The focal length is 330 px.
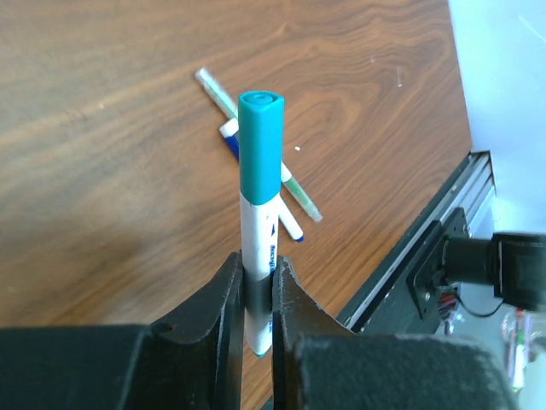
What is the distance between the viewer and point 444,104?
508mm

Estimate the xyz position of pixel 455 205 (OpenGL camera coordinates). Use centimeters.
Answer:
(28.5, 0.4, -53.1)

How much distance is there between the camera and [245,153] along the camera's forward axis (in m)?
0.09

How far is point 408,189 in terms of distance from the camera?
42.1 centimetres

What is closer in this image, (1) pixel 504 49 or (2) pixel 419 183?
(2) pixel 419 183

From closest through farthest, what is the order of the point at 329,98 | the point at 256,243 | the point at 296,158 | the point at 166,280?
the point at 256,243
the point at 166,280
the point at 296,158
the point at 329,98

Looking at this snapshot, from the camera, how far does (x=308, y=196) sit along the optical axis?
0.952 ft

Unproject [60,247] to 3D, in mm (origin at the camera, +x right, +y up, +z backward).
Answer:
(-109, -20, -164)

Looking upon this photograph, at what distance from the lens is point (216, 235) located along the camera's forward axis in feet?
0.74

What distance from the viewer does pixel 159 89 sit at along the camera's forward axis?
199 millimetres

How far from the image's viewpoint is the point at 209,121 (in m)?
0.22

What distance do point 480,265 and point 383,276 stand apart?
0.450ft

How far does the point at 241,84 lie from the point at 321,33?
0.12 metres

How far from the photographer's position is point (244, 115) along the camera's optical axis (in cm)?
8.4

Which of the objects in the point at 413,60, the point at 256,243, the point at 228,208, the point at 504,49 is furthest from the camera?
the point at 504,49

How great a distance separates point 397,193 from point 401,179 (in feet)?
0.06

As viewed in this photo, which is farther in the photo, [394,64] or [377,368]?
[394,64]

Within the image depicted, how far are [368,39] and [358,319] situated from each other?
11.87 inches

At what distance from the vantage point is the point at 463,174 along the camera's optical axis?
566 millimetres

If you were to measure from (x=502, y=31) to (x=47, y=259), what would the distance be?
0.69m

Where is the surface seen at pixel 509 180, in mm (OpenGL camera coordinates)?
(454, 53, -645)

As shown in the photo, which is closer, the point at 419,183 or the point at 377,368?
the point at 377,368

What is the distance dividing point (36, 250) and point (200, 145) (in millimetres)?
108
